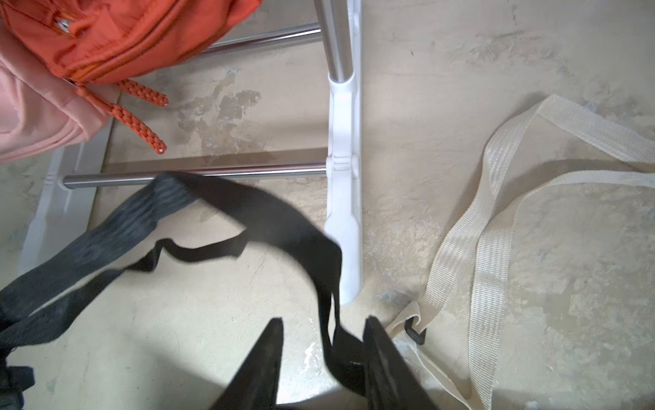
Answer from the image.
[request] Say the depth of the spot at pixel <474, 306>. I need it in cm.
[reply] Approx. 21 cm.
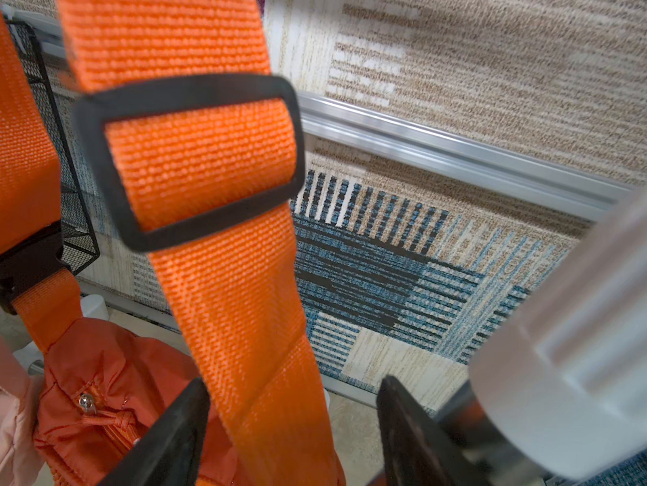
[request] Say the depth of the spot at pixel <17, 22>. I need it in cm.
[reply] Approx. 24 cm.
